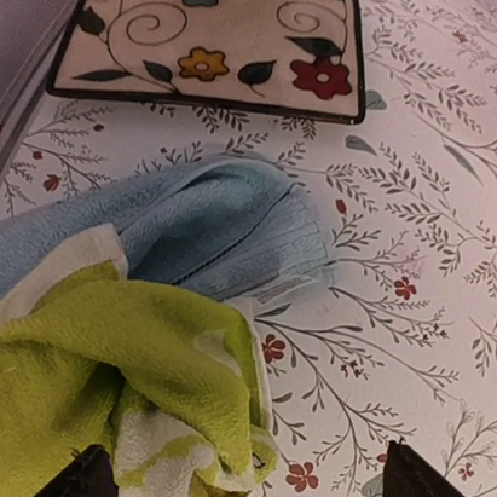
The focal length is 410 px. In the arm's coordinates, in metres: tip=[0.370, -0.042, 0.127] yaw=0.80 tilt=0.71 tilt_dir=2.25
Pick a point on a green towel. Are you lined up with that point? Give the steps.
Green towel: at (180, 423)
Where the gripper would land if it went straight down: (235, 435)
Gap right in the picture: about -0.020 m
Gap up in the picture: about 0.005 m
Picture right, in the arm's axes = (cos(yaw), sin(yaw)) = (cos(0.80), sin(0.80)) = (0.697, 0.717)
Picture up, in the arm's axes = (-sin(yaw), cos(yaw)) = (-0.717, 0.697)
Move = gap right * picture right + gap up * picture up = -0.020 * (0.697, 0.717) + 0.005 * (-0.717, 0.697) = (-0.018, -0.011) m
Goal = tip + move = (0.370, -0.042) + (-0.018, -0.011) = (0.352, -0.053) m
Length of the move = sqrt((-0.018)^2 + (-0.011)^2) = 0.021 m
Lined up (within 0.02 m)? 0.021 >= 0.02, so no
